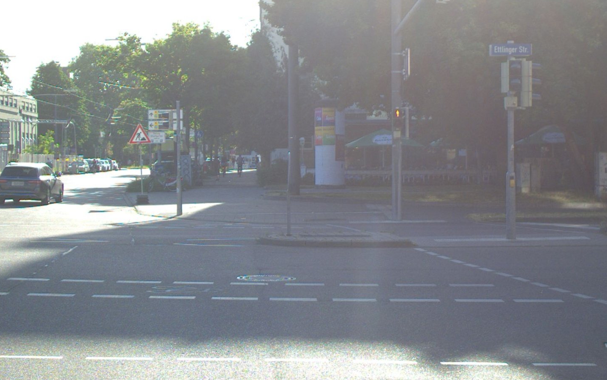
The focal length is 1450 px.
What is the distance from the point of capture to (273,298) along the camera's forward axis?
16.6m

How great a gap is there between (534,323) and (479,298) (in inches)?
90.3

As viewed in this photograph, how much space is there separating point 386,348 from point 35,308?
14.5 feet

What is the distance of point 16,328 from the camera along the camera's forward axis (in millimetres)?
13358

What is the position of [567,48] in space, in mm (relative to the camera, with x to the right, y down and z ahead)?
(7810, -4148, 42902)

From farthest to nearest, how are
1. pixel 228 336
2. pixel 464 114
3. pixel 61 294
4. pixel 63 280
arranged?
1. pixel 464 114
2. pixel 63 280
3. pixel 61 294
4. pixel 228 336

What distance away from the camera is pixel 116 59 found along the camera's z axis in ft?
258

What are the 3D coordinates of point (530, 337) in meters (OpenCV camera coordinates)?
(2.11, 1.36, 13.49)

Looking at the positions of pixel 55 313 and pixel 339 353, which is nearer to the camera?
pixel 339 353

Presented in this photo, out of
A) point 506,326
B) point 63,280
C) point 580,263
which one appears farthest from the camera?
point 580,263

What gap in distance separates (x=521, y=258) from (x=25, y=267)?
749 cm

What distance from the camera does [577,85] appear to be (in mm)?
42963

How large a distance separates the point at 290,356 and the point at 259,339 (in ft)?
3.37

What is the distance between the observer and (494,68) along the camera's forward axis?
48.1 meters

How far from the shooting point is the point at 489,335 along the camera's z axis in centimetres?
1346

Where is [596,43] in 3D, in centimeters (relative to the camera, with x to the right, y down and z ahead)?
(899, -445, 4462)

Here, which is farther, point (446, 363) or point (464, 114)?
point (464, 114)

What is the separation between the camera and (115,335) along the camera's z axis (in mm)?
12949

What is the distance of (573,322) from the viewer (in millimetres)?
14555

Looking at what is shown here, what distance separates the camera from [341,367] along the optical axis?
1126 centimetres

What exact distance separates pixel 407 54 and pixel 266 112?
109ft

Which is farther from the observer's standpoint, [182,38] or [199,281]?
[182,38]

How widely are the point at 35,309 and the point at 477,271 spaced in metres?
7.30
